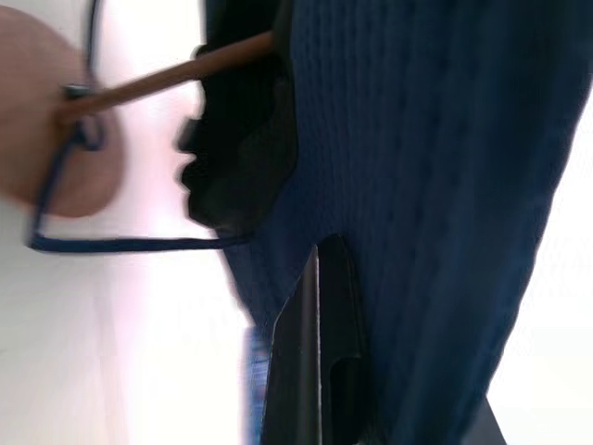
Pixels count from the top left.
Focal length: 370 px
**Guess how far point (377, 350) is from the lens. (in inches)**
The image puts point (377, 350) at a depth of 2.5 inches.

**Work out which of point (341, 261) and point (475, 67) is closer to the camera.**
Comparing how far point (341, 261) and point (475, 67) are from the camera, the nearer is point (475, 67).

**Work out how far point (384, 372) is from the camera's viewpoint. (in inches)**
Seen from the camera, point (384, 372) lies at a depth of 2.4 inches.

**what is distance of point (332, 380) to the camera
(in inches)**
The z-distance from the camera to point (332, 380) is 2.4 inches.

